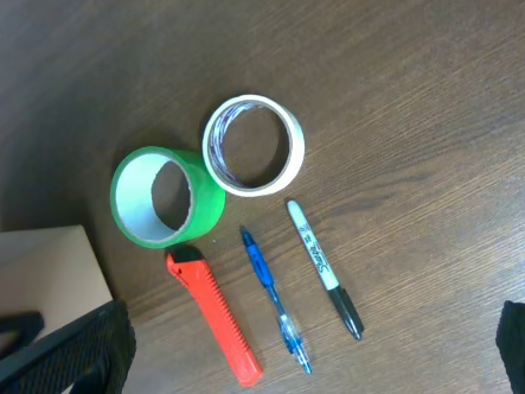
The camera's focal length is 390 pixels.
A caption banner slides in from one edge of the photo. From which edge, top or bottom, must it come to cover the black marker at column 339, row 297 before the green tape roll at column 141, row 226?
bottom
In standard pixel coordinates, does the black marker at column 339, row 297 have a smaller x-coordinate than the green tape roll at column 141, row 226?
no
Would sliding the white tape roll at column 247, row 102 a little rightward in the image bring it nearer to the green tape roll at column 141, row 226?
no
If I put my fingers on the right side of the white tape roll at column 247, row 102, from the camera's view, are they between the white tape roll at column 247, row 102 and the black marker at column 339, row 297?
yes
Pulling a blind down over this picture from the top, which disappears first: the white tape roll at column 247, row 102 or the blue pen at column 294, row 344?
the white tape roll
